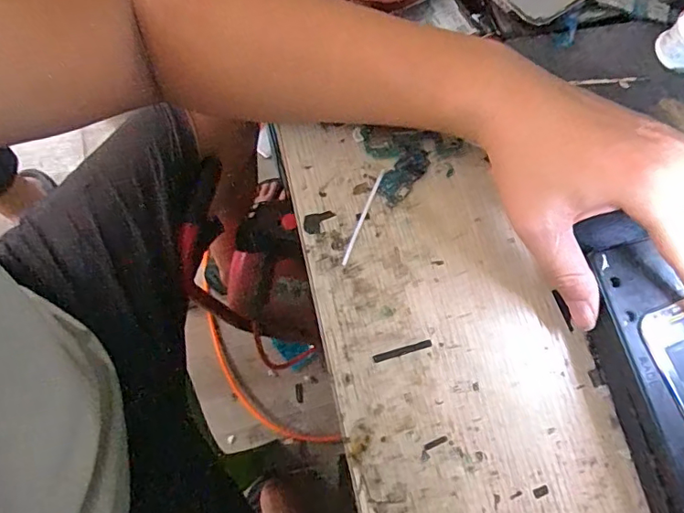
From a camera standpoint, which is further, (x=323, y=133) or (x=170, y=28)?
(x=323, y=133)

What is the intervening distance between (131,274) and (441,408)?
409mm

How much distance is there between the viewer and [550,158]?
0.267 meters

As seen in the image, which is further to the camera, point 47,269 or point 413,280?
point 47,269

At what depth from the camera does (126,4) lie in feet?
0.968

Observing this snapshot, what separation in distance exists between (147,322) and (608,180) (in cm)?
50.8

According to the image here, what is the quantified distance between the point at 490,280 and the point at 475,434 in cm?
9.3

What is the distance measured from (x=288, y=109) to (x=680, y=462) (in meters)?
0.293

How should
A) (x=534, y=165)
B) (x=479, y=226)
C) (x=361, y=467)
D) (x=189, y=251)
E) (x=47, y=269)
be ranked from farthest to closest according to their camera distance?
(x=189, y=251) > (x=47, y=269) > (x=479, y=226) > (x=361, y=467) > (x=534, y=165)

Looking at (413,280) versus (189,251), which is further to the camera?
(189,251)

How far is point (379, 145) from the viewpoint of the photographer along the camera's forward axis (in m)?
0.342

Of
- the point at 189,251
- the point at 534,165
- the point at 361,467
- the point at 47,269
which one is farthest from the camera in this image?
the point at 189,251

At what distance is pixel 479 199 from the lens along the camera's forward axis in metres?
0.338

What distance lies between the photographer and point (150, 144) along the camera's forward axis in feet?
1.867

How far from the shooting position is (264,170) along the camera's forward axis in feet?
3.787

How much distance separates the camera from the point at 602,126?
0.858 ft

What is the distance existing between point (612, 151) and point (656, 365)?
11.8 cm

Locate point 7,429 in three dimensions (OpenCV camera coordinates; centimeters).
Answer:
(-18.2, 9.3, 29.4)

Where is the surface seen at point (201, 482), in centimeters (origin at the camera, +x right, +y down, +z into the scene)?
(-15.3, 24.7, 58.8)

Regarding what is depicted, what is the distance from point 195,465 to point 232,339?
0.440m

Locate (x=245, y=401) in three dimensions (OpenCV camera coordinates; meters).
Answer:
(-0.184, 0.278, 1.015)

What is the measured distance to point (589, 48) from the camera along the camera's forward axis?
340 mm

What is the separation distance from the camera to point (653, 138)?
0.842 feet
